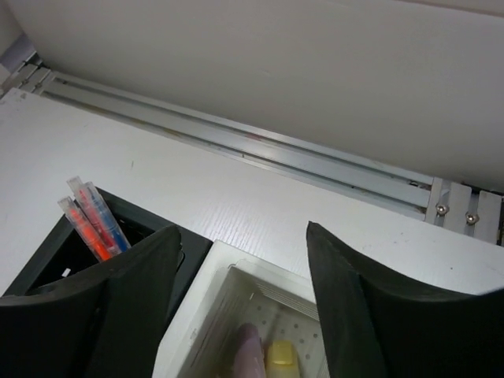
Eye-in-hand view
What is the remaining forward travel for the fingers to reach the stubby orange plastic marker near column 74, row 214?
3.7 cm

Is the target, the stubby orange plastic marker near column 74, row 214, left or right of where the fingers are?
left

